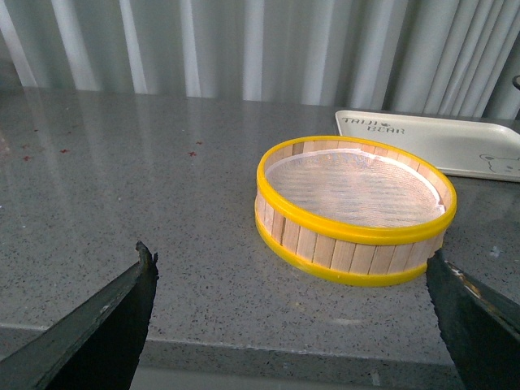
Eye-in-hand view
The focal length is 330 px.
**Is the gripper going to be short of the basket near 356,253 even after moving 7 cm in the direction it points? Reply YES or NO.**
YES

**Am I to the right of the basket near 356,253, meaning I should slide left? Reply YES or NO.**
NO

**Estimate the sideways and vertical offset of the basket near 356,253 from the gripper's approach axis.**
right by 7.8 cm and down by 11.8 cm

